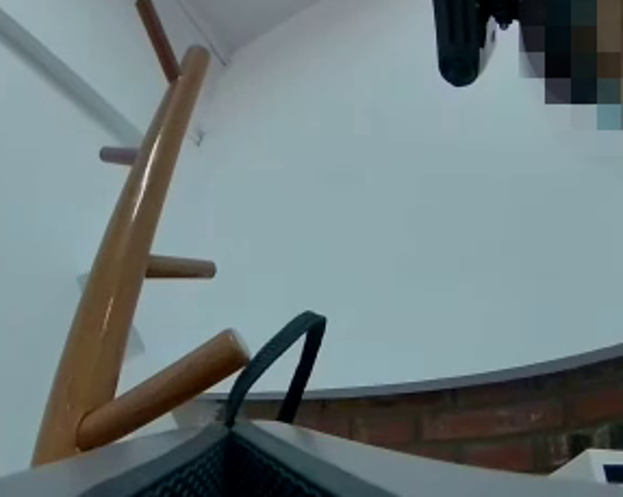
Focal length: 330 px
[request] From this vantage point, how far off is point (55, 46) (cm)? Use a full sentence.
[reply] Point (55, 46) is at a depth of 64.9 cm.
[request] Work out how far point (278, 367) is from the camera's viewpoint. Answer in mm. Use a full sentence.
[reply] Along the camera's viewing axis, point (278, 367) is 541 mm out.
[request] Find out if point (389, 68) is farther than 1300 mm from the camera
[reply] no
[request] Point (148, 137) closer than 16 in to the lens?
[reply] yes
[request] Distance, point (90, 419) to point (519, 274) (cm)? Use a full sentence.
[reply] The estimated distance from point (519, 274) to point (90, 419) is 53.7 cm.
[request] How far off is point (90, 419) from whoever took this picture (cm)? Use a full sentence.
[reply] From where the picture was taken, point (90, 419) is about 11.0 cm away.
